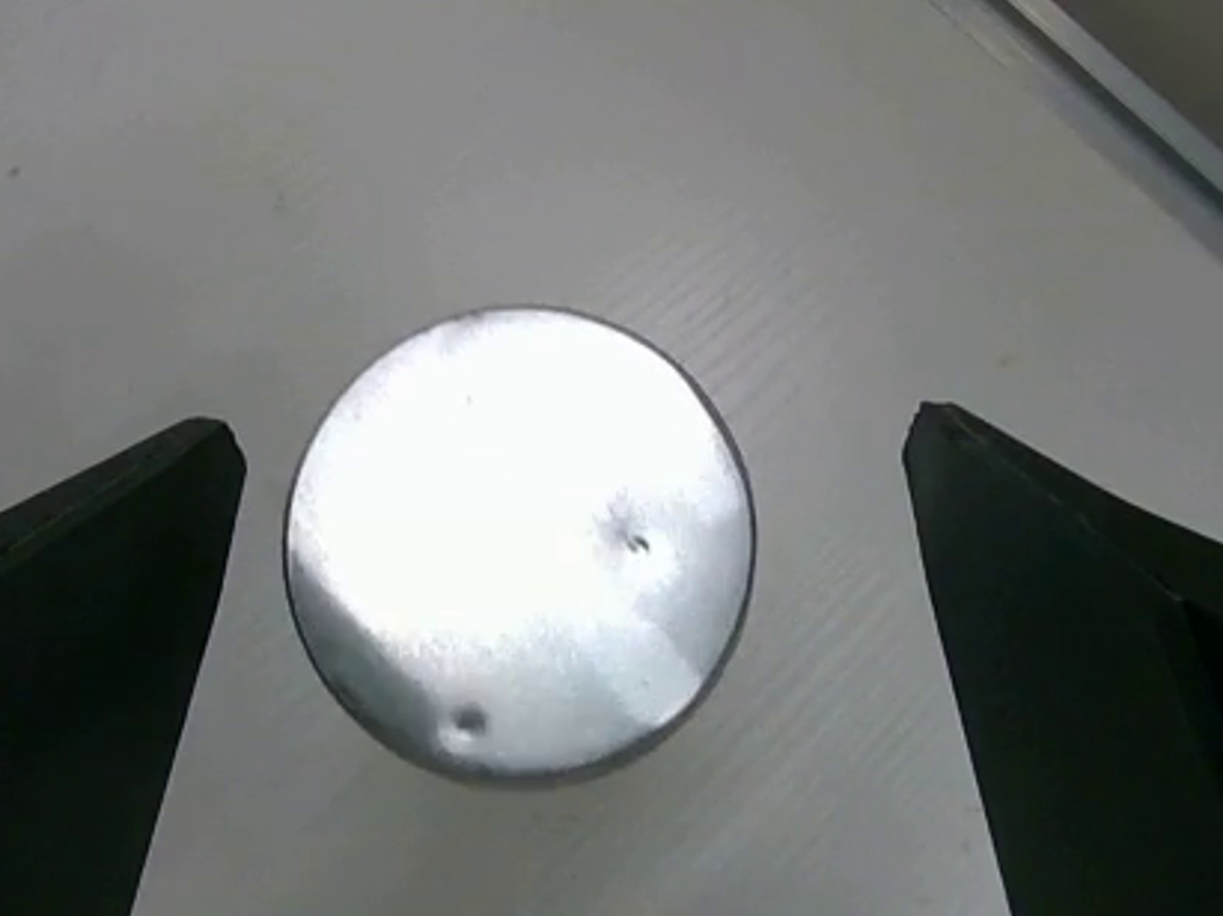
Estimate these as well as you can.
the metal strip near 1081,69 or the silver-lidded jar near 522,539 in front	The silver-lidded jar
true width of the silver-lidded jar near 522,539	6cm
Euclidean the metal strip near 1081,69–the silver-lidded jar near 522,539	27cm
